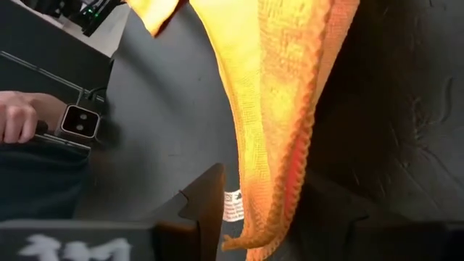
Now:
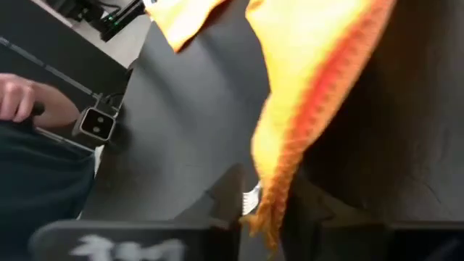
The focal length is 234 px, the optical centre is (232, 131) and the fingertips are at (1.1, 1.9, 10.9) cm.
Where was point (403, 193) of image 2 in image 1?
[401, 162]
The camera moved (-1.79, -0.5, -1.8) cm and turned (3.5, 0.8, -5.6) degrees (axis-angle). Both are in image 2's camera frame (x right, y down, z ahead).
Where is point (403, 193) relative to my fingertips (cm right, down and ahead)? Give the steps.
Match in image 1: (401, 162)
Lens distortion: small
Without the rotation = (401, 162) rotated by (-3.5, -0.8, 5.6) degrees = (394, 193)
Parallax in x = 394 - 403 = -9 px, too small to triangulate
Depth by eye ~ 12.2 cm
Right of the camera = (x - centre x) * depth / focal length = (403 - 232) * 12.2 / 234 = 8.9 cm
Down from the camera = (y - centre y) * depth / focal length = (193 - 131) * 12.2 / 234 = 3.2 cm
Offset = (right, down, depth) - fingertips = (8.9, 3.2, 12.2) - (1.1, 1.9, 10.9) = (7.8, 1.3, 1.3) cm
Would the fingertips close on that exact spot? no
